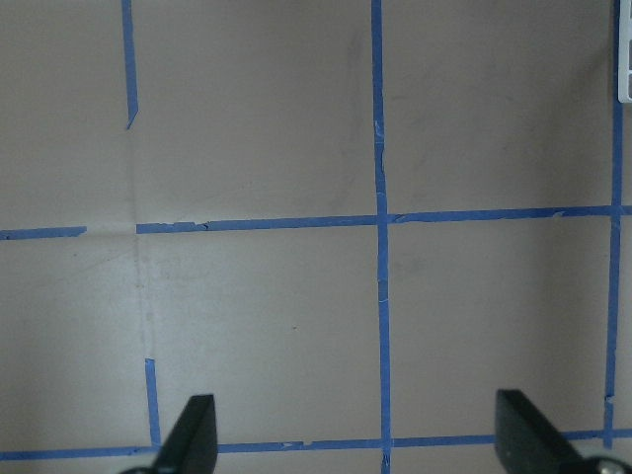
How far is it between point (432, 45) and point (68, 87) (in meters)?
0.360

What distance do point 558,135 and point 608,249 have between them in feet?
0.420

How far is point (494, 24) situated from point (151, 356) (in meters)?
0.481

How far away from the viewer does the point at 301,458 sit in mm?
493

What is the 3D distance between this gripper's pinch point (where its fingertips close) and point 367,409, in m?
0.352

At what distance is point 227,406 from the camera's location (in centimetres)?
48.7

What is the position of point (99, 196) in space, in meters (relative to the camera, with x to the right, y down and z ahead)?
(-0.221, -0.041, 0.464)

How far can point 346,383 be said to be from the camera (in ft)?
1.588

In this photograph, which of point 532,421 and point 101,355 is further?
point 101,355

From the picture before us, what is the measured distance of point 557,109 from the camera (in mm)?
453

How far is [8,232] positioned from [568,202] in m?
0.570

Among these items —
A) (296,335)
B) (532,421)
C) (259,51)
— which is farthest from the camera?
(296,335)

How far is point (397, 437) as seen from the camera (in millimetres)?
490

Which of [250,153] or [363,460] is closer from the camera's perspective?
[250,153]

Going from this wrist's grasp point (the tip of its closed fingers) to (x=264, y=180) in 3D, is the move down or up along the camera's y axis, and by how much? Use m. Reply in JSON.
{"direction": "up", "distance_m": 0.115}

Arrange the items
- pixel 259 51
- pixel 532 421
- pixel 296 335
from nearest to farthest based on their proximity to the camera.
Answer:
pixel 532 421, pixel 259 51, pixel 296 335

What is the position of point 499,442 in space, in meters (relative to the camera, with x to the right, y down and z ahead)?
(0.056, 0.064, 0.143)

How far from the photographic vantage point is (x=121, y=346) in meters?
0.480

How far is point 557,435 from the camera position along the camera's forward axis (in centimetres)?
11.5

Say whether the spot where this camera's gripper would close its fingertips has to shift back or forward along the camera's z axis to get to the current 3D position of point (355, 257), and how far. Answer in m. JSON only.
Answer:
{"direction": "forward", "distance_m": 0.310}

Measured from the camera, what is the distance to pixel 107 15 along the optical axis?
0.445 meters

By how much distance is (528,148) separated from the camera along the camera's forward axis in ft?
1.501

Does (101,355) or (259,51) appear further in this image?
(101,355)

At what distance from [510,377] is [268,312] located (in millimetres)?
263

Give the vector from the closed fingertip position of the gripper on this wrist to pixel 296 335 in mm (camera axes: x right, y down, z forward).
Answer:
(-34, 45, 319)

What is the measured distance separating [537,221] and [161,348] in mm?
408

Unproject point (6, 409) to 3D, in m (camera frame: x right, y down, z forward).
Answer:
(-0.334, 0.185, 0.488)
